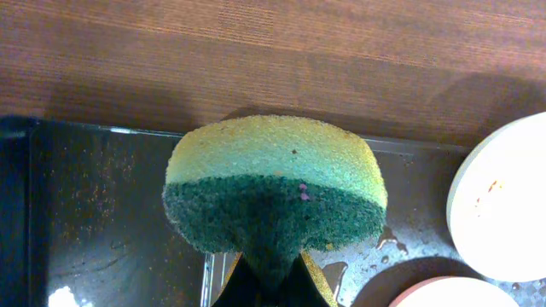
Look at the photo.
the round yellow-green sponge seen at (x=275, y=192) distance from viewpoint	66 mm
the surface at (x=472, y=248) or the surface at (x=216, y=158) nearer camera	the surface at (x=216, y=158)
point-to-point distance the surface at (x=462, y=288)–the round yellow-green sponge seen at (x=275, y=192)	366 mm
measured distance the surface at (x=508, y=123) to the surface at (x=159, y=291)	415 mm
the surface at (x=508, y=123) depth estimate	297 mm
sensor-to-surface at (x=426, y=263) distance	312 mm
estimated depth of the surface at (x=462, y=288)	318 mm
